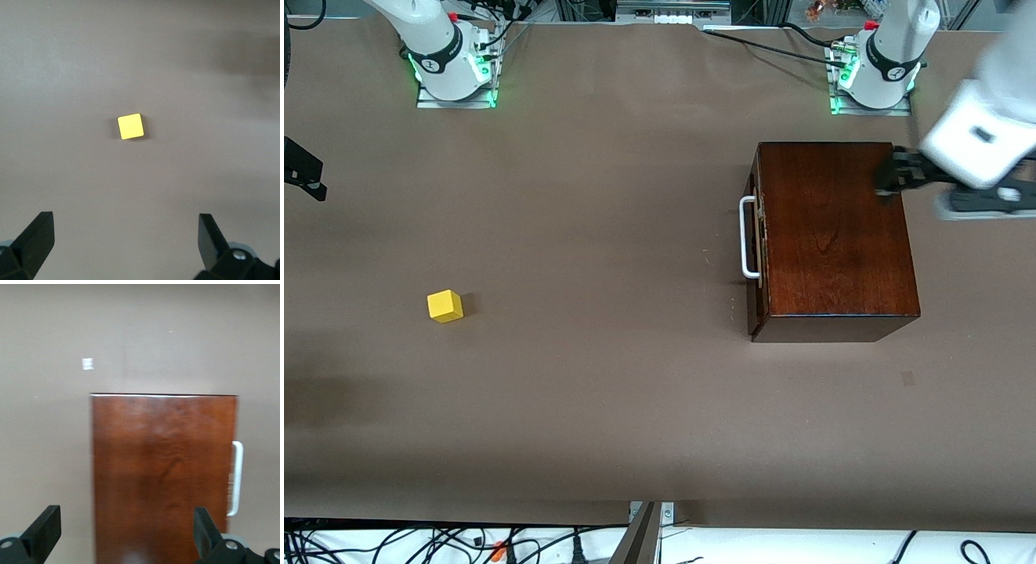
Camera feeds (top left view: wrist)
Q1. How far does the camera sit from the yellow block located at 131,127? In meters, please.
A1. Roughly 0.545 m from the viewpoint.

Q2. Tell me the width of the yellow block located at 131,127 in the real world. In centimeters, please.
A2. My estimate is 5.5 cm.

